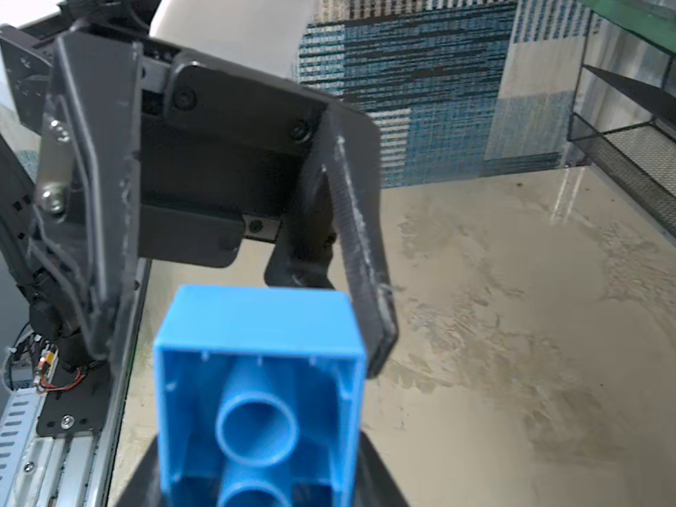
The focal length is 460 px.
Estimate the distance between the camera and pixel [643, 437].
1: 0.509 m 2: 0.304 m
=> 1: 0.509 m
Depth estimate for pixel [446, 411], please.
1: 0.205 m 2: 0.515 m 3: 0.324 m
=> 2: 0.515 m
Check whether the distance from the camera to pixel [261, 363] is below 0.04 m.
1: Yes 2: No
=> 2: No
Along the viewing direction, how far away is pixel [584, 163]?
1: 0.440 m 2: 0.850 m
=> 2: 0.850 m
Calculate the distance from pixel [584, 163] to pixel [261, 363].
1: 1.742 m 2: 0.893 m
=> 2: 0.893 m
